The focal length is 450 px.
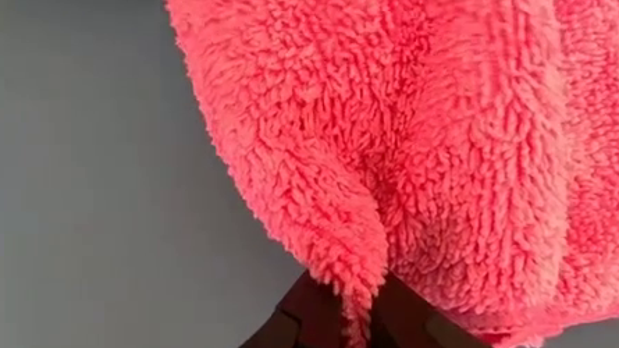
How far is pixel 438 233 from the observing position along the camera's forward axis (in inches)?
3.96

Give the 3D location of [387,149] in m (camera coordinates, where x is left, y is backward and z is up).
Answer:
(-0.018, -0.104, 0.005)

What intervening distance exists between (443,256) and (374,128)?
1.29 inches

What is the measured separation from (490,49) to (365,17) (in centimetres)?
2.8

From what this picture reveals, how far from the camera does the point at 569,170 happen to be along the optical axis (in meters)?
0.11

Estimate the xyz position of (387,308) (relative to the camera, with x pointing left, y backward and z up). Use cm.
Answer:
(-1.3, -7.4, -2.2)

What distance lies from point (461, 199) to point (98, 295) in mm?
119

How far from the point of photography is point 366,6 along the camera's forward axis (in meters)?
0.10

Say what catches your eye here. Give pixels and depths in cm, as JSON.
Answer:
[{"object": "towel", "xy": [447, 125], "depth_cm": 10.0}]

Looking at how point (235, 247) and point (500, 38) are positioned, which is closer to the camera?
point (500, 38)

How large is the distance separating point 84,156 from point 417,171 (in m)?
0.11

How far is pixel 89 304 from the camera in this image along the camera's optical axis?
14.6cm

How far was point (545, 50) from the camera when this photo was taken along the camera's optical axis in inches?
3.93

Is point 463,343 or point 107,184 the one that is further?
point 107,184

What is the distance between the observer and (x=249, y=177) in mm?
95

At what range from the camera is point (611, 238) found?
0.11m

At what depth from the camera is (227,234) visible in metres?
0.14

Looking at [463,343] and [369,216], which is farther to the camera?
[369,216]
